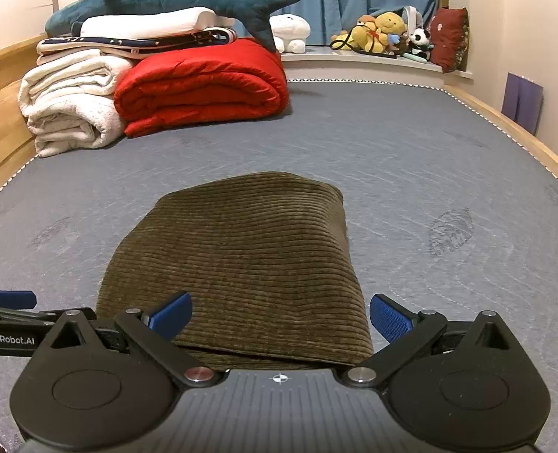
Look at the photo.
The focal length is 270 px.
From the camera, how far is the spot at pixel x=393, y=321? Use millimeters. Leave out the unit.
103

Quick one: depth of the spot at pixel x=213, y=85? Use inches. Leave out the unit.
28.0

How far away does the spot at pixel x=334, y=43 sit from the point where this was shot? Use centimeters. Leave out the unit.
131.4

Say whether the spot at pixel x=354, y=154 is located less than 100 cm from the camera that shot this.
Yep

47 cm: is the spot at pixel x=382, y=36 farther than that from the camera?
Yep

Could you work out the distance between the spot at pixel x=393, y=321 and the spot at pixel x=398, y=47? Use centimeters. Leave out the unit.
155.6

